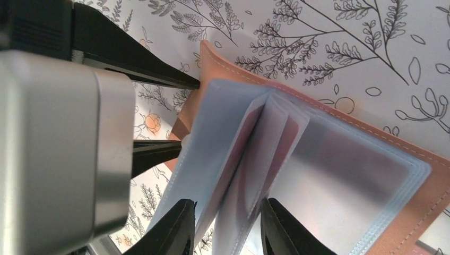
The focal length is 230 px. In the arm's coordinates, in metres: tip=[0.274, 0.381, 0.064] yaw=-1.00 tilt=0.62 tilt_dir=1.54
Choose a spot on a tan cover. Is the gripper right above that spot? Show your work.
Tan cover: at (430, 200)
Spot straight below the gripper: (252, 193)
Gap right in the image ≈ 0.073 m
Gap up in the image ≈ 0.001 m
Image right, in the arm's axes = (cos(yaw), sin(yaw)) = (cos(-1.00), sin(-1.00)) = (0.540, -0.841)
Image up, in the arm's axes = (-sin(yaw), cos(yaw)) = (0.841, 0.540)
Move = gap right * image right + gap up * image up = 0.073 * (0.540, -0.841) + 0.001 * (0.841, 0.540) = (0.040, -0.061) m
New position = tip + move = (0.274, 0.381) + (0.040, -0.061) = (0.314, 0.320) m
Distance to move = sqrt(0.040^2 + (-0.061)^2) = 0.073 m
Lined up (within 0.02 m)? 0.073 >= 0.02, so no
